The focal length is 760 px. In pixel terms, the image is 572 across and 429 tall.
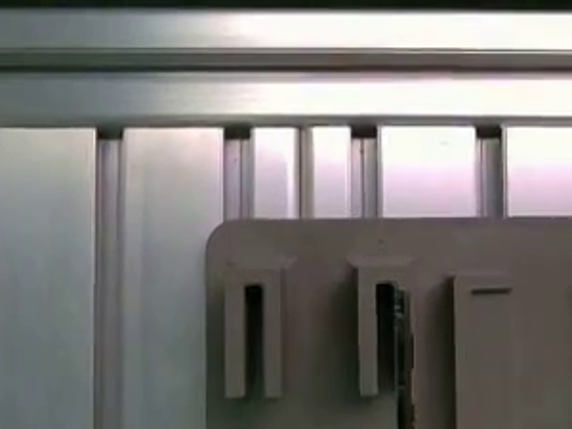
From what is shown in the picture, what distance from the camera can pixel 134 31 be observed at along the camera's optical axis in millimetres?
242

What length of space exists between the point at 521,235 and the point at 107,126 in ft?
0.43

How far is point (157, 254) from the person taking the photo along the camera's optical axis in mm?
237

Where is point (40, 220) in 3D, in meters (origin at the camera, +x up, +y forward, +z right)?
(-0.002, 0.240, -0.075)

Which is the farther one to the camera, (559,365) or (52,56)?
(52,56)

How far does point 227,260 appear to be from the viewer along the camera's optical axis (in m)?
0.23

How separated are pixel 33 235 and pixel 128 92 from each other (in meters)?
0.05

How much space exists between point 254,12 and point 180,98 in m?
0.04

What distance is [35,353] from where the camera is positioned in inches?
9.31

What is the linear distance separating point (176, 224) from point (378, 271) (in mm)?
68

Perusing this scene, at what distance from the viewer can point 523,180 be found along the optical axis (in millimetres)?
233

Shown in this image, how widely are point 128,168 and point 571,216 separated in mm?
137

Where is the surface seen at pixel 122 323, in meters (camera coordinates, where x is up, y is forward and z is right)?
(-0.033, 0.236, -0.049)

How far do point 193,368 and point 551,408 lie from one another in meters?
0.11

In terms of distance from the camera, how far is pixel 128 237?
0.24m

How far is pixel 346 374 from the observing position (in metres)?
0.23

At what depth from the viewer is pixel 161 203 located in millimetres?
238

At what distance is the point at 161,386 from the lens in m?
0.23

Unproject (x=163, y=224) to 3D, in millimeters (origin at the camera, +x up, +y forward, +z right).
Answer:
(-3, 238, -37)
